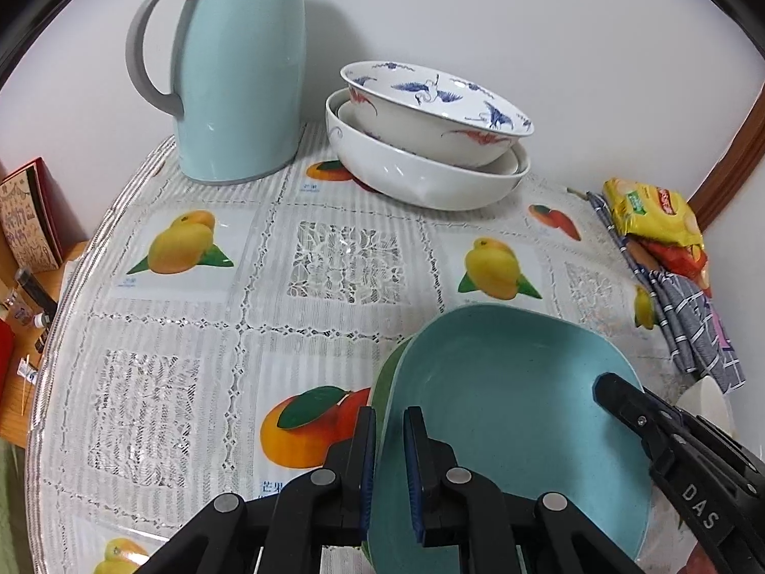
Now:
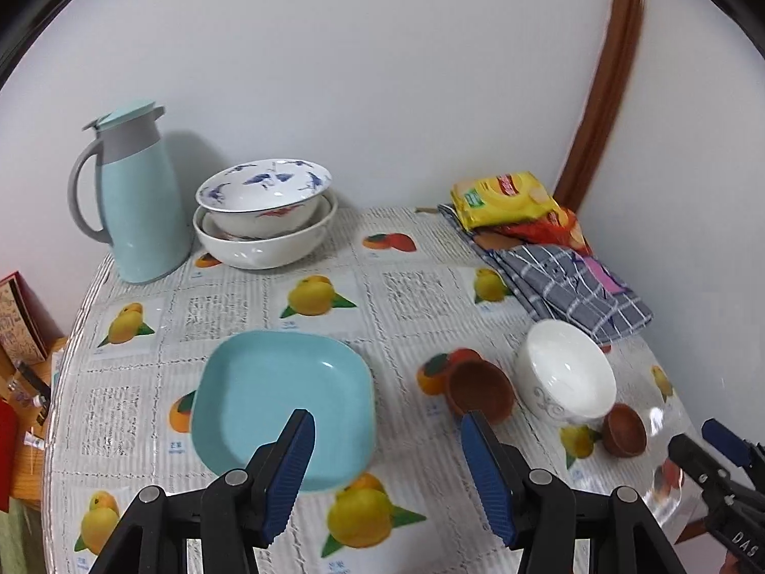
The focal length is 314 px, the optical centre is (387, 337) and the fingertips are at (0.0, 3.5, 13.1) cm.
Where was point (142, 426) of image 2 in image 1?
[203, 440]
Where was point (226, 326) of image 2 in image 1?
[368, 282]
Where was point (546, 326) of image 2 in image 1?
[709, 384]
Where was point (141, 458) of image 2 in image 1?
[200, 498]
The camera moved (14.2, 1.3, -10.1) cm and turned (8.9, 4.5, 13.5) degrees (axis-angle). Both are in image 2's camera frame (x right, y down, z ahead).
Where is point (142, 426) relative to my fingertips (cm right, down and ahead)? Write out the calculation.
In image 1: (203, 440)
Lens distortion: too large to triangulate
Estimated depth ≈ 22.1 cm
Right of the camera ≈ -23.2 cm
Down from the camera ≈ 8.4 cm
Offset = (right, down, depth) - fingertips = (-23.2, 8.4, 22.1) - (0.0, 3.5, 13.1) = (-23.2, 4.9, 9.0) cm
Would the fingertips close on that exact spot? no
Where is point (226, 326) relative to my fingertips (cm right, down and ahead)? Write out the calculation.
In image 1: (368, 282)
Lens distortion: too large to triangulate
Estimated depth ≈ 31.1 cm
Right of the camera ≈ -17.6 cm
Down from the camera ≈ -1.1 cm
Offset = (right, down, depth) - fingertips = (-17.6, -1.1, 31.1) - (0.0, 3.5, 13.1) = (-17.6, -4.6, 18.0) cm
Would the fingertips close on that exact spot? no
